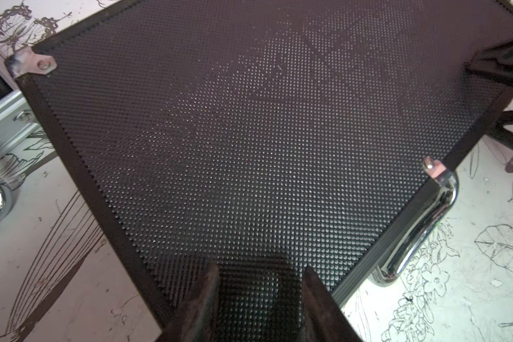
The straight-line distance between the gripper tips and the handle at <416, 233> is 0.090 meters.
